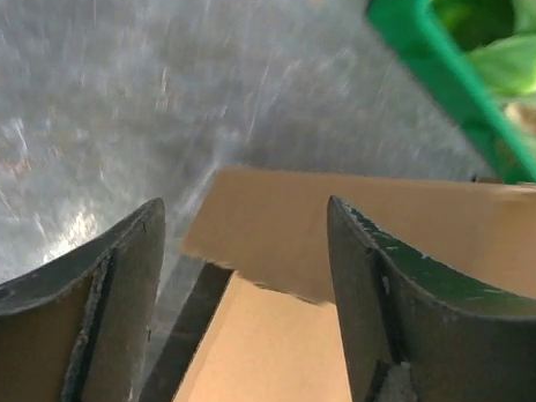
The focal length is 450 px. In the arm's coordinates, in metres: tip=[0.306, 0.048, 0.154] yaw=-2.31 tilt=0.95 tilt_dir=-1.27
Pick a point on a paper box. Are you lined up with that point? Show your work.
Paper box: pixel (268, 365)
Spot straight below the gripper: (108, 167)
Error right in the image ≈ 0.123 m
Error up in the image ≈ -0.169 m
Image right, in the arm's axes = (cos(yaw), sin(yaw)) = (cos(-2.31), sin(-2.31)) = (-0.674, -0.739)
Image up, in the arm's axes = (-sin(yaw), cos(yaw)) = (0.739, -0.674)
Move = error right × image right + error up × image up = 0.123 × (-0.674, -0.739) + (-0.169) × (0.739, -0.674) = (-0.208, 0.023) m
Target = tip + move = (0.306, 0.048) + (-0.208, 0.023) = (0.098, 0.071) m
Length of the move = √((-0.208)² + 0.023²) = 0.209 m
Lined up (within 0.02 m)? 0.209 ≥ 0.02, so no
